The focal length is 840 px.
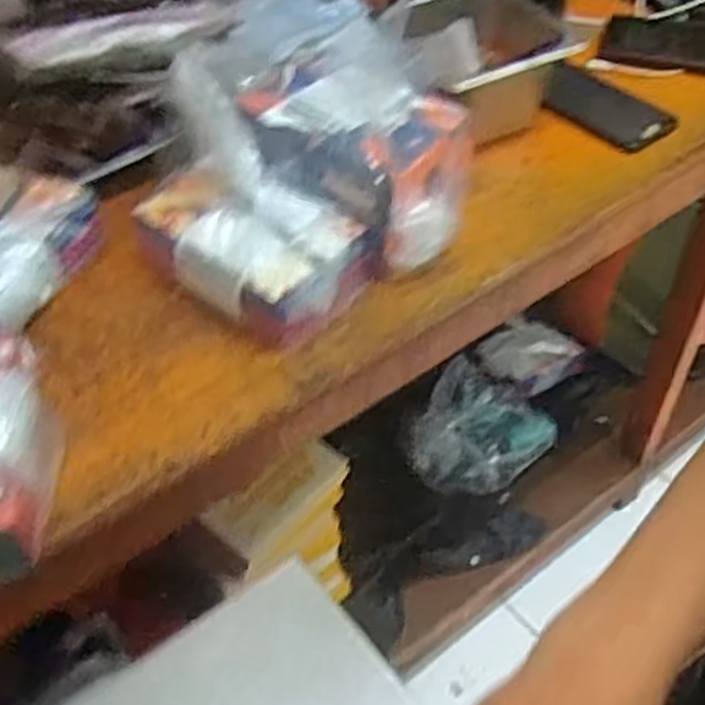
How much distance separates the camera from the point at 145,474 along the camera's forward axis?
61.9 cm

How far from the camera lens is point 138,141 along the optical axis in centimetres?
84.1

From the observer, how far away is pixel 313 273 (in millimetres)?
672

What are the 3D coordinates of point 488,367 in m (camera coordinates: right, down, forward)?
(0.232, 0.026, 1.437)

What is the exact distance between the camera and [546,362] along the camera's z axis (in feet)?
4.95

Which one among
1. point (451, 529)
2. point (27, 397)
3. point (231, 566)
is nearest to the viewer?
point (27, 397)

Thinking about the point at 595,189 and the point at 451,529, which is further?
the point at 451,529

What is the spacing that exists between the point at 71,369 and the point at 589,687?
0.54 meters

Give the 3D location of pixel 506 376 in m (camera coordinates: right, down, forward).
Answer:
(0.264, 0.041, 1.453)

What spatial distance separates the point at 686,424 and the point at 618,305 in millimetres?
245

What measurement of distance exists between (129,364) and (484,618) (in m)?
0.89

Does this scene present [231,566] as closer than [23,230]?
No

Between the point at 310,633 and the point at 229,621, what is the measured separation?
50 millimetres

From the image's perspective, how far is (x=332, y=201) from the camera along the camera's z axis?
2.356 feet

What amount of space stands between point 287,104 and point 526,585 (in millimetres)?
953

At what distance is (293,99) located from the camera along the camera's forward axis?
0.75m

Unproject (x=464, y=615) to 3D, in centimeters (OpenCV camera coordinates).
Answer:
(18.2, 42.6, 136.9)

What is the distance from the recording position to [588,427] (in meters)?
1.54

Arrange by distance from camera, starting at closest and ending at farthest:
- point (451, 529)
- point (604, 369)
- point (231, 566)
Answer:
point (231, 566)
point (451, 529)
point (604, 369)

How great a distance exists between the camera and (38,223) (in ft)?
2.37

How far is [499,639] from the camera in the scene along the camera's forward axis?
4.539 ft

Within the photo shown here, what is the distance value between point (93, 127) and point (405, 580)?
2.799ft
